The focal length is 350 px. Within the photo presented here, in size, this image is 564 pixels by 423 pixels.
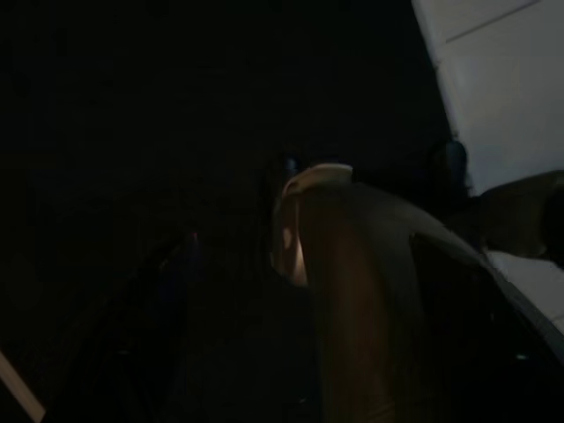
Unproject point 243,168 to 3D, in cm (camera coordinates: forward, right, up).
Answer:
(56.7, -6.2, 7.0)

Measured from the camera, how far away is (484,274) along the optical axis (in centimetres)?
7.5

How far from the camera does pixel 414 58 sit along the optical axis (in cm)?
58.3

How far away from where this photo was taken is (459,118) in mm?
595

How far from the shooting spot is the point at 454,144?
59.7 centimetres

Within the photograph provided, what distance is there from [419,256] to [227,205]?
1.607 feet

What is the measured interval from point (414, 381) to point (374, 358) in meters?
0.01

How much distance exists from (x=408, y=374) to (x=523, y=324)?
34 millimetres

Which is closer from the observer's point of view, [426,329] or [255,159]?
[426,329]

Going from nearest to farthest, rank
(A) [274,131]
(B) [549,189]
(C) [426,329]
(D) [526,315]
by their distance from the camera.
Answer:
1. (D) [526,315]
2. (C) [426,329]
3. (B) [549,189]
4. (A) [274,131]

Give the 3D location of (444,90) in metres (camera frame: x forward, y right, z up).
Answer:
(0.589, 0.274, 0.206)

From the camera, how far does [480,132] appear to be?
0.60 m

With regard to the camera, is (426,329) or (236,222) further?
(236,222)

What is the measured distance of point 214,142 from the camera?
1.835 ft

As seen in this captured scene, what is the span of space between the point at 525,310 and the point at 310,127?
20.80 inches

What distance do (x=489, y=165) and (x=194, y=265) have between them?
63.8cm

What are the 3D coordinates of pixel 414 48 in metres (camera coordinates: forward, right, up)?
(0.582, 0.221, 0.274)

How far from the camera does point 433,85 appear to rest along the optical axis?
0.59m

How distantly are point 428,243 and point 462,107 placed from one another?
595 millimetres

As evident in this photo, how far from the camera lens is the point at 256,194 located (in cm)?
57.2

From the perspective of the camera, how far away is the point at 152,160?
0.55 metres

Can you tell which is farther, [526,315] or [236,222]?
[236,222]

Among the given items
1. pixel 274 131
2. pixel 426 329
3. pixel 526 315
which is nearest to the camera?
pixel 526 315
